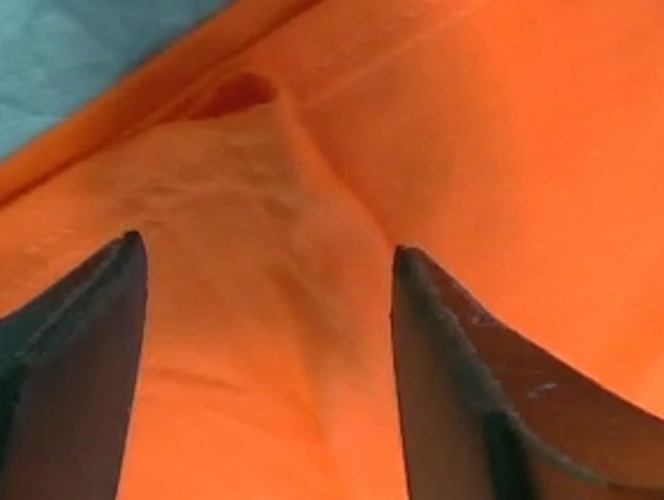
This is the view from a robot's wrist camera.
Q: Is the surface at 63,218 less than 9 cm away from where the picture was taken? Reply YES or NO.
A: NO
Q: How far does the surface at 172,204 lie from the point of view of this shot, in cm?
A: ~16.7 cm
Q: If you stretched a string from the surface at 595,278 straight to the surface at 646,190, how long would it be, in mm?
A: ~27 mm
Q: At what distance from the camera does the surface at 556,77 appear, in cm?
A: ~17.3 cm
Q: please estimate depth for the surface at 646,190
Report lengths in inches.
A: ~8.0 in
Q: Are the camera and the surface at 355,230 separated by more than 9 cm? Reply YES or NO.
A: YES
